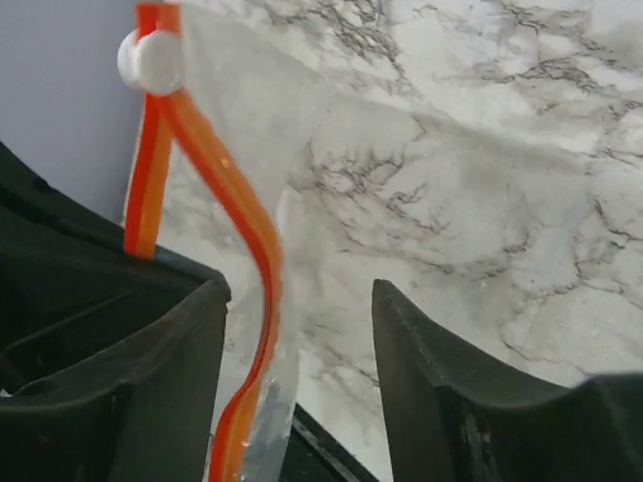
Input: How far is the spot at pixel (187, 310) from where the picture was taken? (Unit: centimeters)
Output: 11.8 centimeters
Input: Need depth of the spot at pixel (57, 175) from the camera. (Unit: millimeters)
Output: 632 millimeters
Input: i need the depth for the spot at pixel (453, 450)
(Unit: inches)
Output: 2.4 inches
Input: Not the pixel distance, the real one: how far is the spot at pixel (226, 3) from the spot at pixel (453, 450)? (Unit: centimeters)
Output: 51.6 centimeters
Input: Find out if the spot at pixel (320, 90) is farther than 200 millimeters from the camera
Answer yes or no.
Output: yes
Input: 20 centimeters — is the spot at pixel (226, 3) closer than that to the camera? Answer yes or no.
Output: no
